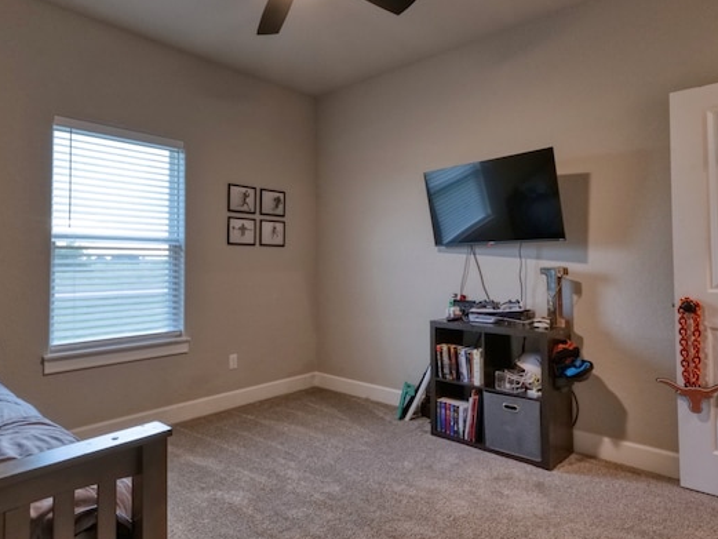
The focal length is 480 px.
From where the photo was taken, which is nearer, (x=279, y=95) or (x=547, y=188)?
(x=547, y=188)

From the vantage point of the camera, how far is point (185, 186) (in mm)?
3370

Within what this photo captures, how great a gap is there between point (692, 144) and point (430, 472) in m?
2.14

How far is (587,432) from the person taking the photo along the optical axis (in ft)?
9.70

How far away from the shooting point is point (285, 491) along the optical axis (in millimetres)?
2385

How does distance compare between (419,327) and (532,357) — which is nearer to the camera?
(532,357)

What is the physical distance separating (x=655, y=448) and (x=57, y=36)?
4168 mm

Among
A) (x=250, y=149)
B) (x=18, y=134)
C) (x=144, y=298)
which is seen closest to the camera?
(x=18, y=134)

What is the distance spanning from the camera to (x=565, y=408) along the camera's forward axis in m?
2.91

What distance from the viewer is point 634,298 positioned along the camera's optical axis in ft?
9.18

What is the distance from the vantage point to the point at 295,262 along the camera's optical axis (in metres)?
4.23

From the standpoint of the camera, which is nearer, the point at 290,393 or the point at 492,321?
the point at 492,321

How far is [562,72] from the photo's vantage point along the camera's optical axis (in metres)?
3.01

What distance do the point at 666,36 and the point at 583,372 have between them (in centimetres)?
189

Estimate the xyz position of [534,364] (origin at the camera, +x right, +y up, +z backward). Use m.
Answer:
(1.00, -0.54, -2.85)

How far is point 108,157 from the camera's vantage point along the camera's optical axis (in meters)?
2.97

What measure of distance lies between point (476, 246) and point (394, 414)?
1377 mm

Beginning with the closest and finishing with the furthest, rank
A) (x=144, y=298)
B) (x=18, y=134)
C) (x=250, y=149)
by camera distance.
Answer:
(x=18, y=134)
(x=144, y=298)
(x=250, y=149)

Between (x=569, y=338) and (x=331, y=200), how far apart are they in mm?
2252

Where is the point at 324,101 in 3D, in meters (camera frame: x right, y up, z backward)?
(-0.32, 1.56, -4.34)

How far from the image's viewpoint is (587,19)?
2910 millimetres

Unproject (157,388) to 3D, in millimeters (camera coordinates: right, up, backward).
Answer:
(-1399, -820, -3253)

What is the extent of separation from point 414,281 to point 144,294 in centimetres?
198
